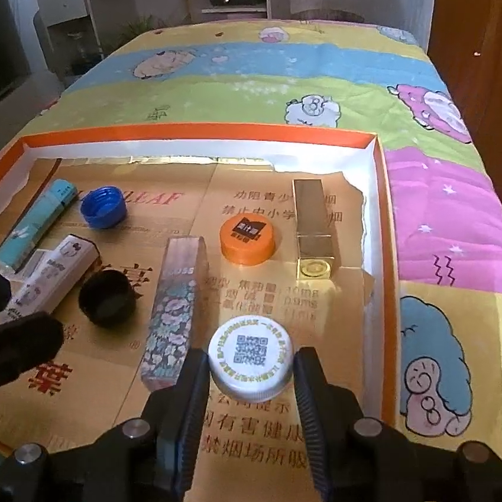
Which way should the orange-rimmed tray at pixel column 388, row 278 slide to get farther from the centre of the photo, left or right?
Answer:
right
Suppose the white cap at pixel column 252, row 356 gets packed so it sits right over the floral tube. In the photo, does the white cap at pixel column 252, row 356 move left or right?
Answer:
left
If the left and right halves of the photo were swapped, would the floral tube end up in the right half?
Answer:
yes
